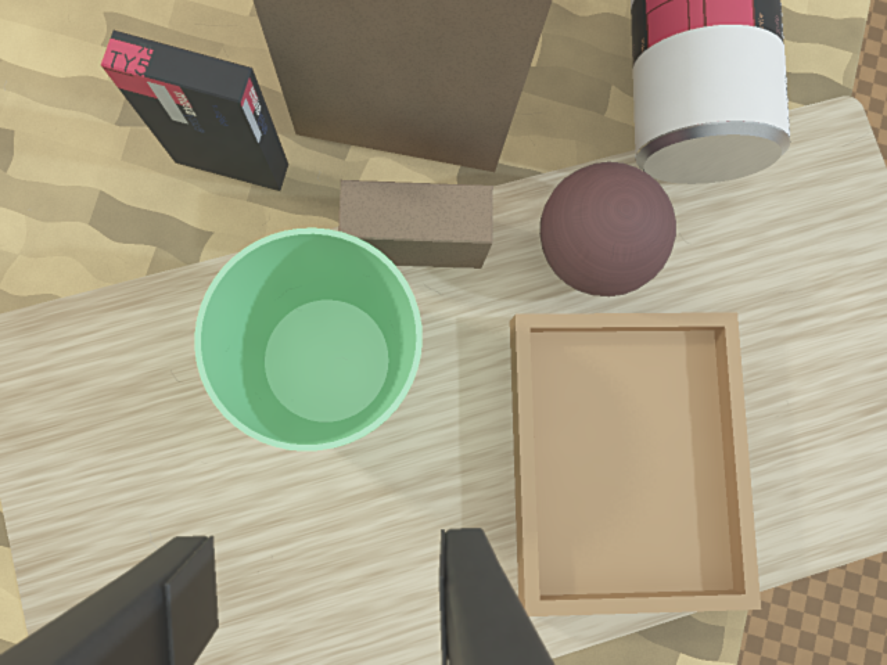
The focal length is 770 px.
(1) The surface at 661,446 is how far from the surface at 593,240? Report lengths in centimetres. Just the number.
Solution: 11.7
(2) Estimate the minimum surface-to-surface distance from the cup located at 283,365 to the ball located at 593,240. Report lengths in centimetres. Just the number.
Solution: 7.7
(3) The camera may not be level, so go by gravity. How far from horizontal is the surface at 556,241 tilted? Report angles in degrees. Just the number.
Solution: 68
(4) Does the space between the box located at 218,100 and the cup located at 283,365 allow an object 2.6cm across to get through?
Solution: yep
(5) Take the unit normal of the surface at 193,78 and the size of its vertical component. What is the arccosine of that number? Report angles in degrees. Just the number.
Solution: 0
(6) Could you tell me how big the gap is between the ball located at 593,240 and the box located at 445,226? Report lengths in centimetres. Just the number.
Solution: 2.6
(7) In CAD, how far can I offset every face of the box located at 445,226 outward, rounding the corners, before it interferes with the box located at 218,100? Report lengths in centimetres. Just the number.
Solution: 3.8
